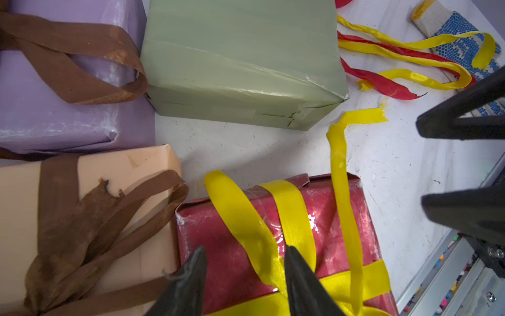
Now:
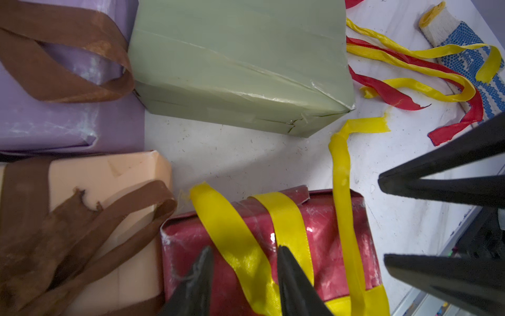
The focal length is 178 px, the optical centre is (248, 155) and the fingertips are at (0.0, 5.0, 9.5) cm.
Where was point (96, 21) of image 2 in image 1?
[113, 34]
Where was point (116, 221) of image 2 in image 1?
[137, 205]
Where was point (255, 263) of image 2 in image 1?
[262, 239]
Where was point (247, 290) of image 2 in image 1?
[255, 263]
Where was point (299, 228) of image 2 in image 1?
[300, 207]
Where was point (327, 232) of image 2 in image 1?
[327, 211]
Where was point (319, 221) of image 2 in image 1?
[318, 201]
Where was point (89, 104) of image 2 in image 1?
[110, 105]
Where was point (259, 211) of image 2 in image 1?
[263, 195]
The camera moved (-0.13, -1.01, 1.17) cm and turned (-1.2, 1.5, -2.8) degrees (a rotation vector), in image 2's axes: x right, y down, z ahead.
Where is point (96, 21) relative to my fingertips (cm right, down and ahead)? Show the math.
Match in image 1: (113, 34)
Lens distortion: small
Corrected for the turn = (113, 34) rotated by (1.2, -1.5, 2.8) degrees = (110, 19)
Shift in x = 110 - 96 = 14 px
Pixels from centre = 110 - 248 = -138 px
Depth = (focal length * move right - pixels from centre * move ahead) / shift = (178 * (-0.13) - (-138) * 1.17) / 14 = (-23.14 - (-161.46)) / 14 = 138.32 / 14 = 9.9 cm
Right of the camera: about -8.5 cm
Down from the camera: about -7.0 cm
From the fingertips = (right, down, depth) - fingertips = (-8.5, -7.0, 9.9) - (0.0, 5.0, 9.5) = (-8.5, -12.0, 0.4) cm
Would closing now pinch that exact spot? no
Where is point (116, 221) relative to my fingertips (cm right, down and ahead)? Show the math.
Match in image 1: (137, 205)
Lens distortion: small
Corrected for the turn = (137, 205) rotated by (1.2, -1.5, 2.8) degrees = (129, 196)
Shift in y = 196 - 221 = -25 px
Pixels from centre = 196 - 155 = 41 px
Depth = (focal length * move down - pixels from centre * move ahead) / shift = (178 * (-1.01) - 41 * 1.17) / (-25) = (-179.78 - 47.97) / (-25) = -227.75 / (-25) = 9.1 cm
Right of the camera: about -6.8 cm
Down from the camera: about 3.2 cm
From the fingertips = (right, down, depth) - fingertips = (-6.8, 3.2, 9.1) - (0.0, 5.0, 9.5) = (-6.8, -1.8, -0.4) cm
Would closing now pinch that exact spot? no
